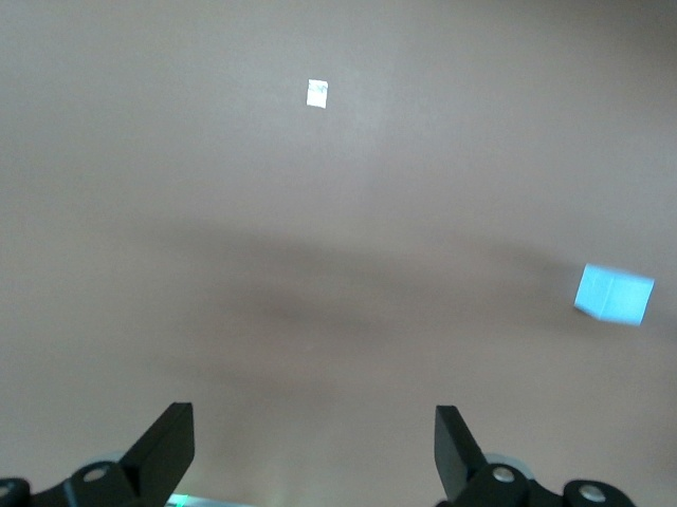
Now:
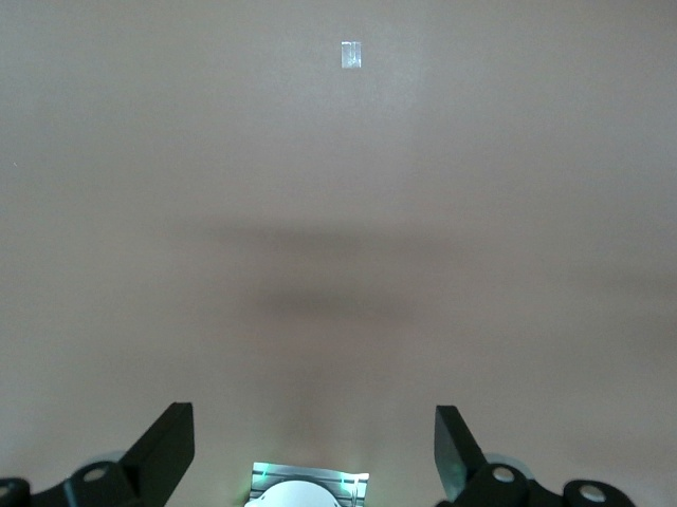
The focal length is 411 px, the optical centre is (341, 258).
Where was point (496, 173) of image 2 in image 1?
[445, 224]
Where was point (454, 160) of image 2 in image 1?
[406, 206]
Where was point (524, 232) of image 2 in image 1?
[466, 283]
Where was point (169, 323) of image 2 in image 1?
[98, 338]
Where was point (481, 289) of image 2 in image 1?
[421, 334]
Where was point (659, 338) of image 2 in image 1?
[581, 396]
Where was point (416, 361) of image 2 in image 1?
[351, 400]
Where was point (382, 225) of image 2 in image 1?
[330, 261]
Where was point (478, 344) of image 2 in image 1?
[413, 388]
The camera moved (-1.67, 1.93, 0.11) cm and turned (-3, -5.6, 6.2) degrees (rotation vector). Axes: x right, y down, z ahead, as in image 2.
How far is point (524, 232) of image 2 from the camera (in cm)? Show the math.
Match in image 1: (466, 283)
Lens distortion: small
Without the rotation = (466, 283) rotated by (3, 5.6, -6.2) degrees = (512, 246)
Shift in y = 246 - 232 = 14 px
Pixels from centre = 246 - 258 = -12 px
Depth = (focal length * move down - pixels from centre * move ahead) / shift = (411 * 1.93 - (-12) * 0.11) / 14 = (793.23 - (-1.32)) / 14 = 794.55 / 14 = 56.8 cm
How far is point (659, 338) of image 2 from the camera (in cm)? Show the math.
Match in image 1: (581, 396)
Lens distortion: small
Without the rotation = (581, 396) rotated by (3, 5.6, -6.2) degrees = (648, 351)
Shift in y = 351 - 338 = 13 px
Pixels from centre = 351 - 258 = 93 px
Depth = (focal length * move down - pixels from centre * move ahead) / shift = (411 * 1.93 - 93 * 0.11) / 13 = (793.23 - 10.23) / 13 = 783 / 13 = 60.2 cm
